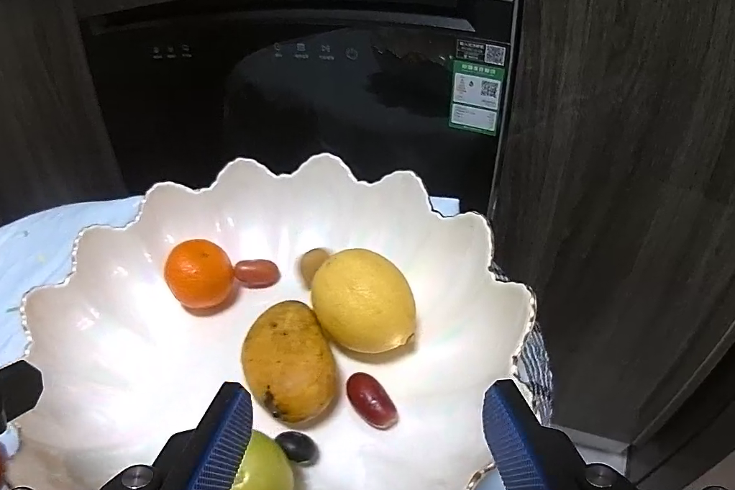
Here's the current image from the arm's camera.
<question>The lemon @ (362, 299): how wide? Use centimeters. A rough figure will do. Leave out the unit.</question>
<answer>5</answer>
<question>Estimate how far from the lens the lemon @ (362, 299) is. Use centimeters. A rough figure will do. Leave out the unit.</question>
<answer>22</answer>
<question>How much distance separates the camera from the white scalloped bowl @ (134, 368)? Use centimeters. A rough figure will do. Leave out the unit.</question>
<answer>25</answer>
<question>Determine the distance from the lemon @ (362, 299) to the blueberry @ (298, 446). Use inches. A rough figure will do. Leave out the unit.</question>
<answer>3</answer>
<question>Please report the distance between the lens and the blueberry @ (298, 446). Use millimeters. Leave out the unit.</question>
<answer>201</answer>
